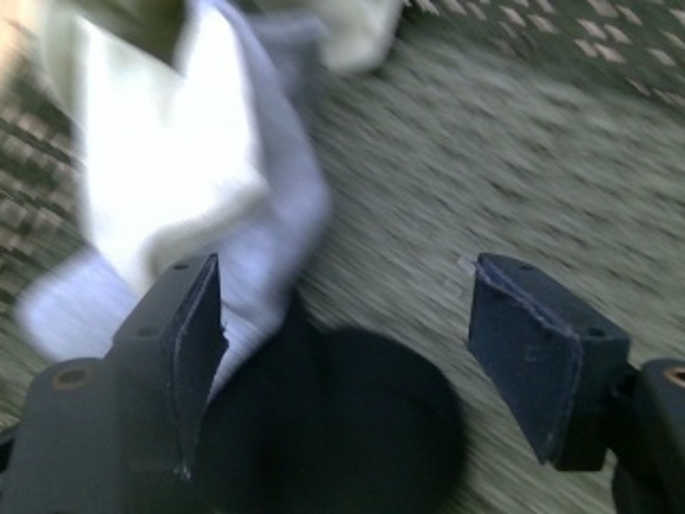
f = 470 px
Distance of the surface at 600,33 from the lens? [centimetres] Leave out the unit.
17.3
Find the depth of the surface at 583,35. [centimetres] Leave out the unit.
17.8
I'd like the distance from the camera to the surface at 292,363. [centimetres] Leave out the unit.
17.9
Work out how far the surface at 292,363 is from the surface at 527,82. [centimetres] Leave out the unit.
14.8
